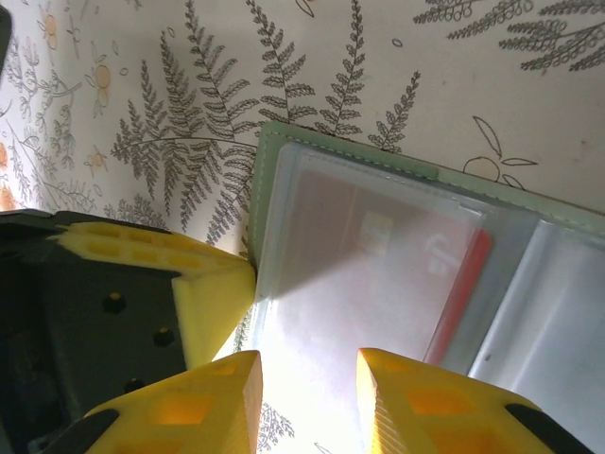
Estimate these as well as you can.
the red card at (378,261) distance from lens - 0.103 metres
distance from camera to pixel (440,308) - 0.095 metres
nearest to cam (pixel (92,135)|the card holder at (348,151)) - The card holder at (348,151)
pixel (454,144) distance from lens - 0.095 metres
pixel (342,327) depth value - 0.115 metres
measured depth of pixel (538,191) - 0.086 metres
camera range to pixel (546,42) - 0.080 metres
